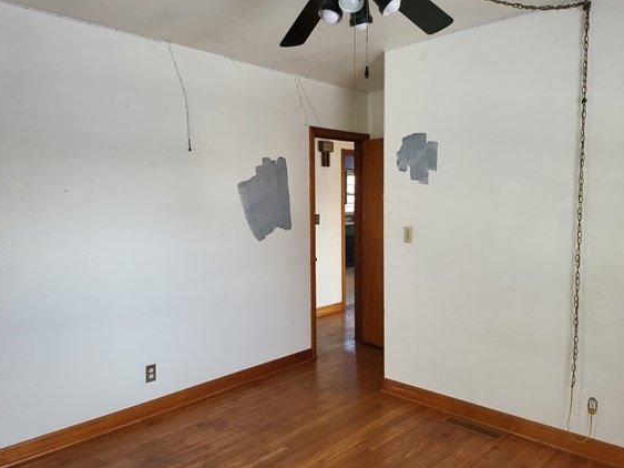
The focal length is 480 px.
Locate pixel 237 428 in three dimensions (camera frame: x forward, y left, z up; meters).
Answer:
(2.97, 0.46, -1.20)

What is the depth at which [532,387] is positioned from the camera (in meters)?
2.78

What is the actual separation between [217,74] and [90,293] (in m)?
1.72

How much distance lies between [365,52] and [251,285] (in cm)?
189

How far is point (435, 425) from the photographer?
2978 millimetres

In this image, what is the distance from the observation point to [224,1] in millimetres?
2486

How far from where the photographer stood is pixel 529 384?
2.79 meters

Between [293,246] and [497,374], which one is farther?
[293,246]

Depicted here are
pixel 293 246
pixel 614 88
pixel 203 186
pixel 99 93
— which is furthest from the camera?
pixel 293 246

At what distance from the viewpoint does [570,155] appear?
8.48 feet

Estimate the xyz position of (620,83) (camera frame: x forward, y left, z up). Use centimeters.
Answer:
(242, -154, 75)

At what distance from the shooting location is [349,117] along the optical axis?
446cm

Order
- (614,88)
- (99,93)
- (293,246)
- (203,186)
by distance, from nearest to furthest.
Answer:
(614,88) → (99,93) → (203,186) → (293,246)

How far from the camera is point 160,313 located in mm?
3176

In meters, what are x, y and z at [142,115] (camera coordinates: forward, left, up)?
(3.06, 1.07, 0.75)

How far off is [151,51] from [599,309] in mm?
3025

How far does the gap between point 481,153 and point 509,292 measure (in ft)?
2.77

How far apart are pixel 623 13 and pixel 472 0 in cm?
73

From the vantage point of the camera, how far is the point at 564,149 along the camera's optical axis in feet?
8.54

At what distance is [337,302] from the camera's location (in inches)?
237

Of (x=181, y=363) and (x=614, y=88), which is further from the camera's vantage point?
(x=181, y=363)

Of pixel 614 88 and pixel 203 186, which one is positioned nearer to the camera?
pixel 614 88

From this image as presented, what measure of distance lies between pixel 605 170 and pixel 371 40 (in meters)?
1.58
